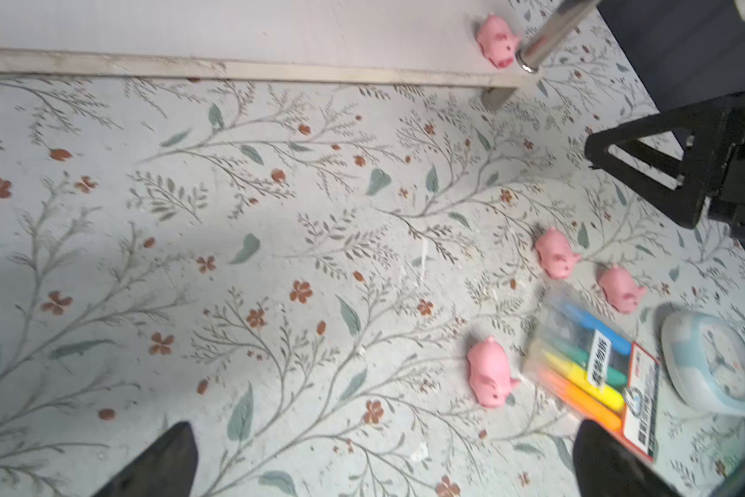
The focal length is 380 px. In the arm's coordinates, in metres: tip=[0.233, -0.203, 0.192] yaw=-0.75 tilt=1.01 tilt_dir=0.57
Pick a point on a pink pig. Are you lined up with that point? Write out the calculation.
Pink pig: at (491, 379)
Going straight down, the gripper lands at: (275, 446)
Offset right in the image ~ 0.153 m
Offset up in the image ~ 0.041 m
Image right, in the arm's axes = (cos(yaw), sin(yaw)) = (cos(-0.75), sin(-0.75)) = (0.732, -0.682)
Image up, in the arm's axes = (-sin(yaw), cos(yaw)) = (0.682, 0.732)
Move = offset right * image right + offset up * image up = 0.153 * (0.732, -0.682) + 0.041 * (0.682, 0.732) = (0.140, -0.074) m
New position = tip + move = (0.233, -0.203) + (0.140, -0.074) = (0.373, -0.277) m
Length of the move = sqrt(0.140**2 + (-0.074)**2) = 0.158 m
Lined up (within 0.02 m)? 0.158 >= 0.02, so no
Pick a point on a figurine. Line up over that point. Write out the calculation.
Figurine: at (559, 258)
Going straight down, the gripper lands at: (275, 446)
Offset right in the image ~ 0.249 m
Offset up in the image ~ 0.149 m
Image right, in the arm's axes = (cos(yaw), sin(yaw)) = (cos(-0.75), sin(-0.75)) = (0.732, -0.682)
Image up, in the arm's axes = (-sin(yaw), cos(yaw)) = (0.682, 0.732)
Move = offset right * image right + offset up * image up = 0.249 * (0.732, -0.682) + 0.149 * (0.682, 0.732) = (0.284, -0.061) m
New position = tip + move = (0.233, -0.203) + (0.284, -0.061) = (0.517, -0.264) m
Length of the move = sqrt(0.284**2 + (-0.061)**2) = 0.290 m
Lined up to begin with (within 0.02 m)? 0.290 >= 0.02, so no
